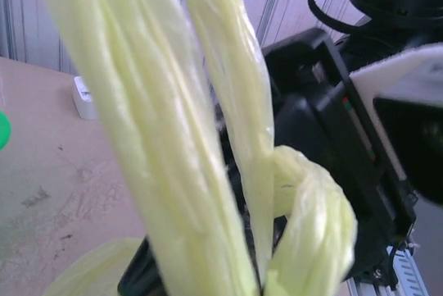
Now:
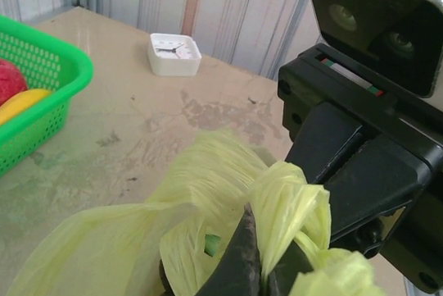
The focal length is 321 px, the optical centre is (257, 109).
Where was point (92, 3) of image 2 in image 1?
[3, 49]
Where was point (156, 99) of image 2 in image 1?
[87, 145]
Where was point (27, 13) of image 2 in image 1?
out of view
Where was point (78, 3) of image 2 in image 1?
out of view
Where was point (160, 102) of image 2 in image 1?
[91, 148]
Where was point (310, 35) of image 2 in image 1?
hidden
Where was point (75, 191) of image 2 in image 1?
out of view
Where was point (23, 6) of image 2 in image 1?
out of view
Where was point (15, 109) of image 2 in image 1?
out of view
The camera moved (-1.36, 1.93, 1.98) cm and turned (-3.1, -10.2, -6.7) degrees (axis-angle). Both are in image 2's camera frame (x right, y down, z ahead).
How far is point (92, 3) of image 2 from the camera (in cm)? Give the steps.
In image 1: (3, 49)
Lens distortion: too large to triangulate
Estimated depth ≈ 73.3 cm
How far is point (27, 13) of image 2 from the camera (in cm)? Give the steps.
In image 1: out of view, so can't triangulate
Estimated depth ≈ 62.2 cm
